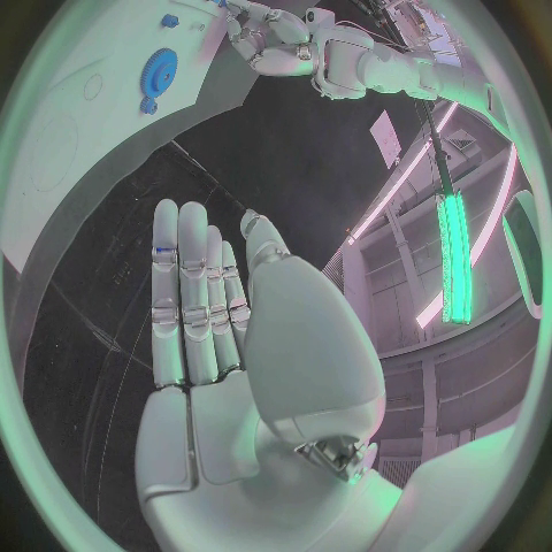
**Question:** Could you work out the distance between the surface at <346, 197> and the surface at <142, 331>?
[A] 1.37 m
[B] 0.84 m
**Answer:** A

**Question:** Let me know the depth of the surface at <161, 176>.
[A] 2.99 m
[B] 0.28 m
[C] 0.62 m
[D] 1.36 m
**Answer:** C

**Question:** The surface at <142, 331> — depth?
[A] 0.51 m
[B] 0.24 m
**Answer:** A

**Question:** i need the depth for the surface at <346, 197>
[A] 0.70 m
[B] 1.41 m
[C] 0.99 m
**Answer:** C

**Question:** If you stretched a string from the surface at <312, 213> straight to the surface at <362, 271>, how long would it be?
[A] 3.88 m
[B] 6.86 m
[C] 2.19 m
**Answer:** C

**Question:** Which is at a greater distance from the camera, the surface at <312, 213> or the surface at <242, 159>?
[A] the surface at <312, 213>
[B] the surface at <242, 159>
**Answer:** A

